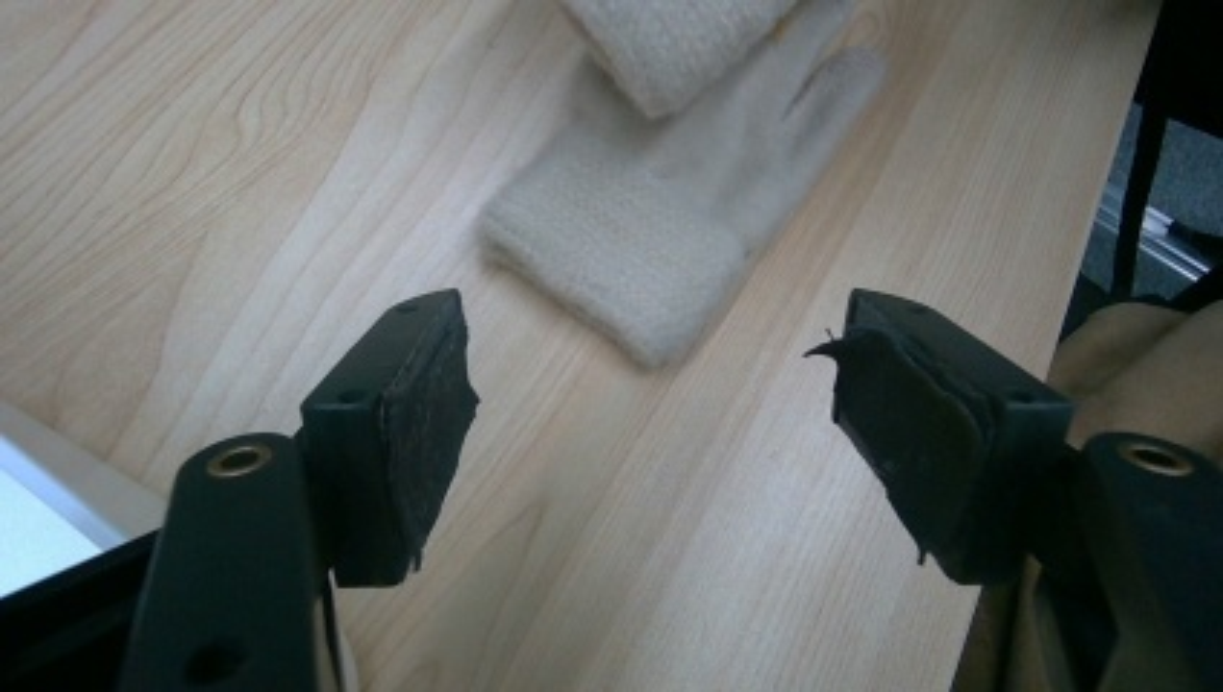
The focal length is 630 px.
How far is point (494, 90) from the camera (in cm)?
23.0
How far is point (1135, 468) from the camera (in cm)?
6.6
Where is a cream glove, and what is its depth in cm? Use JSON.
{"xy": [647, 206], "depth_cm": 19.8}
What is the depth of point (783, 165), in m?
0.225
